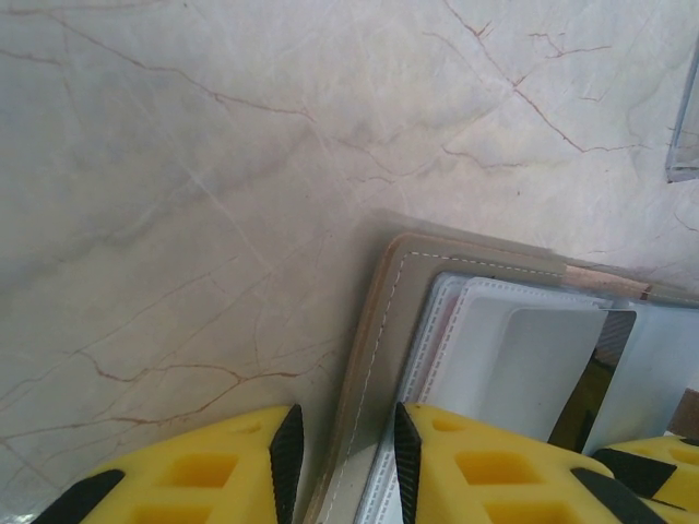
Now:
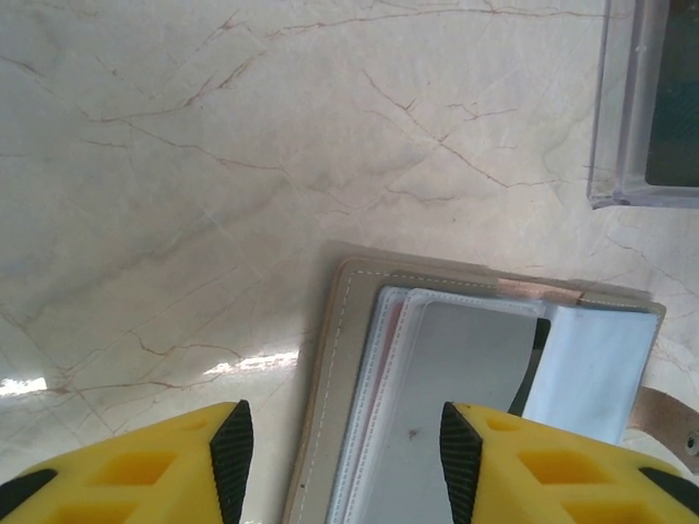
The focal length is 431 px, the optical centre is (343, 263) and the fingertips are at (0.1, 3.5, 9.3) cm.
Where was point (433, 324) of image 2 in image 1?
[489, 324]
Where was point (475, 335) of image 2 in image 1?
[537, 337]
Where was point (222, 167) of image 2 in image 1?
[217, 106]
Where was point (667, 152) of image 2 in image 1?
out of view
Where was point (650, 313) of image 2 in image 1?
out of view
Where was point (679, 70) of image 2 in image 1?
out of view
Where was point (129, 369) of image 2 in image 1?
[79, 404]
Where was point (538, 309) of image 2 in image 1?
[606, 305]
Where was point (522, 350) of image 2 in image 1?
[582, 355]
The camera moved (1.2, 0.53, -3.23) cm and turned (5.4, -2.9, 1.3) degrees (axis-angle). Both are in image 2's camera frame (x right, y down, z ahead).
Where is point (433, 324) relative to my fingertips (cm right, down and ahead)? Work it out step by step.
Same point in image 1: (489, 324)
Lens distortion: small
Without the rotation = (489, 324) rotated by (-5.4, 2.9, -1.3) degrees = (519, 364)
Parallax in x = 519 − 433 = 86 px
Pixels from centre = 519 − 343 = 176 px
Depth = (focal length × move right − pixels from centre × move ahead) ÷ parallax = (431 × 1.2 − 176 × (-3.23)) ÷ 86 = (517.2 − (-568.48)) ÷ 86 = 1085.68 ÷ 86 = 12.6 cm
Right of the camera = (x − centre x) × depth ÷ focal length = (433 − 343) × 12.6 ÷ 431 = 2.6 cm
Down from the camera = (y − centre y) × depth ÷ focal length = (324 − 263) × 12.6 ÷ 431 = 1.8 cm
From the fingertips = (right, down, depth) − fingertips = (2.6, 1.8, 12.6) − (0.1, 3.5, 9.3) = (2.5, -1.7, 3.3) cm
Between the fingers? no
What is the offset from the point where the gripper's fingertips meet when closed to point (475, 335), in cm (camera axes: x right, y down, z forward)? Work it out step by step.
Same point in image 1: (537, 337)
Lens distortion: small
Without the rotation = (537, 337) rotated by (-5.4, 2.9, -1.3) degrees = (570, 377)
Parallax in x = 570 − 475 = 95 px
Pixels from centre = 570 − 343 = 227 px
Depth = (focal length × move right − pixels from centre × move ahead) ÷ parallax = (431 × 1.2 − 227 × (-3.23)) ÷ 95 = (517.2 − (-733.21)) ÷ 95 = 1250.41 ÷ 95 = 13.2 cm
Right of the camera = (x − centre x) × depth ÷ focal length = (475 − 343) × 13.2 ÷ 431 = 4.0 cm
Down from the camera = (y − centre y) × depth ÷ focal length = (335 − 263) × 13.2 ÷ 431 = 2.2 cm
From the fingertips = (right, down, depth) − fingertips = (4.0, 2.2, 13.2) − (0.1, 3.5, 9.3) = (3.9, -1.3, 3.9) cm
Between the fingers? no
